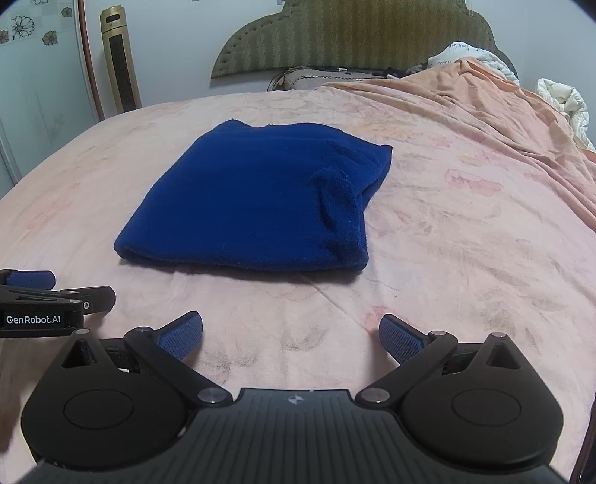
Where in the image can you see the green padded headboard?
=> (x=354, y=33)
